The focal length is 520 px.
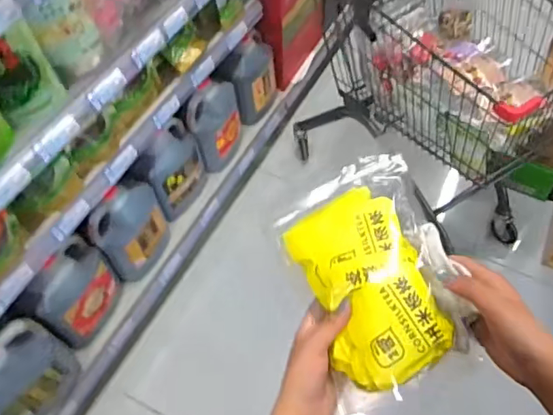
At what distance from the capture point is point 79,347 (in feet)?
4.44

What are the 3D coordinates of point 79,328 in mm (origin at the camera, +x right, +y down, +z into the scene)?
(-469, 286, 1338)

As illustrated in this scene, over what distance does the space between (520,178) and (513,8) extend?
74.7cm

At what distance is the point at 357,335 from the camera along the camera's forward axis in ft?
1.61

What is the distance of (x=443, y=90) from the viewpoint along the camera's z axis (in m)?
1.12

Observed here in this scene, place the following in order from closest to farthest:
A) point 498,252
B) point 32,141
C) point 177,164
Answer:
point 32,141 < point 177,164 < point 498,252

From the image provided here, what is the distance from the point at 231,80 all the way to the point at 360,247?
1.20 m

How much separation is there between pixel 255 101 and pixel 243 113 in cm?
5.7

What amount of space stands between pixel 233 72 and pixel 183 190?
0.39m

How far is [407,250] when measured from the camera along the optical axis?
19.81 inches

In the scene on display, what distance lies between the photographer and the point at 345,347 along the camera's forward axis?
1.639ft

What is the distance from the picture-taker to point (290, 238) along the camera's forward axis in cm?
54.0

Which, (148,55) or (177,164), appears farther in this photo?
(177,164)

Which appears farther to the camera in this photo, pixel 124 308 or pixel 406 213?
pixel 124 308

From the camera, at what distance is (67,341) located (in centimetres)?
131.5

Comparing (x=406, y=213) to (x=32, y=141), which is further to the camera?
(x=32, y=141)

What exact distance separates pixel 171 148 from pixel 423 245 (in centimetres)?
107.8

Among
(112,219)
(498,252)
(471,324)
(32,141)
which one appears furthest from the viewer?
(498,252)

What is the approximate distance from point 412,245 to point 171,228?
44.74 inches

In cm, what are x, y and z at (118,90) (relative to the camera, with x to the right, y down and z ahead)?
(-33.2, -25.4, 112.6)

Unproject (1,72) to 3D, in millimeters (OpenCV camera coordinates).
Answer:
(-466, -235, 918)

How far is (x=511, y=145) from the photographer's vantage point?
1.14 metres

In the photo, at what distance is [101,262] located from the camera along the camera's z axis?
4.416 ft
